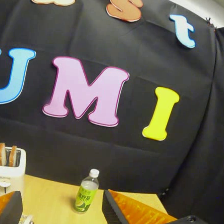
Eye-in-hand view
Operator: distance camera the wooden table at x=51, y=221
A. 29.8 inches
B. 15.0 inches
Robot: B.
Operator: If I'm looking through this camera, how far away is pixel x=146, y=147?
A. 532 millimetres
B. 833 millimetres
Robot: B.
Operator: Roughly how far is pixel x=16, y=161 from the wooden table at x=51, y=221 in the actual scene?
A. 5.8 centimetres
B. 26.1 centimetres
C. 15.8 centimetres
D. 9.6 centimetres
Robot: B.
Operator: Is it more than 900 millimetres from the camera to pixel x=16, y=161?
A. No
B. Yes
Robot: A.
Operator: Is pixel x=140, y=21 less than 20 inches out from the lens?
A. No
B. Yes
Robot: A.
